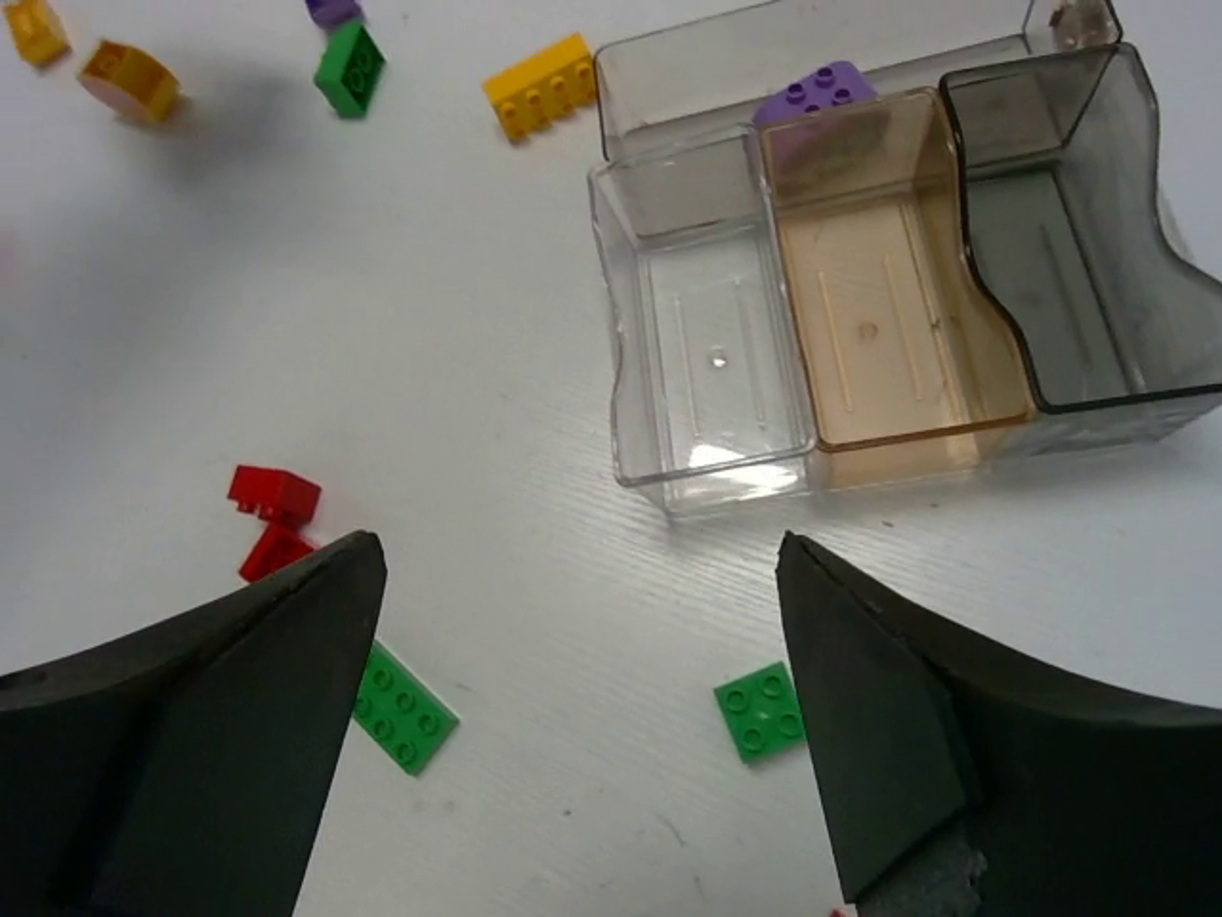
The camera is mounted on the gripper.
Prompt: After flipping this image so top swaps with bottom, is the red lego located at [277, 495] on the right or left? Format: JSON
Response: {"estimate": "left"}

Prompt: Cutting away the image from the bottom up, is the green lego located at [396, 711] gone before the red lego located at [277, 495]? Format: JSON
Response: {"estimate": "yes"}

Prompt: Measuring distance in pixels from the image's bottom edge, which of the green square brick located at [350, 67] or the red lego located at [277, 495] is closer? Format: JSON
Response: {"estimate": "the red lego"}

